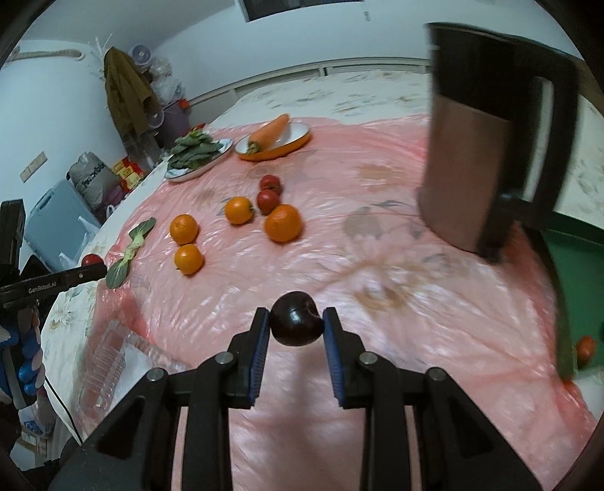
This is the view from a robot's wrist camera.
Seen from the camera, the glossy dark round fruit at <294, 319> lies at a depth of 4.2 in.
Seen from the camera, the yellow-brown garment lies at a depth of 42.7 in.
Seen from the camera, the red apple at <267, 200> lies at a depth of 12.0 in.
A gripper closing on the glossy dark round fruit at <294, 319> needs an opening of about 1.0 in.
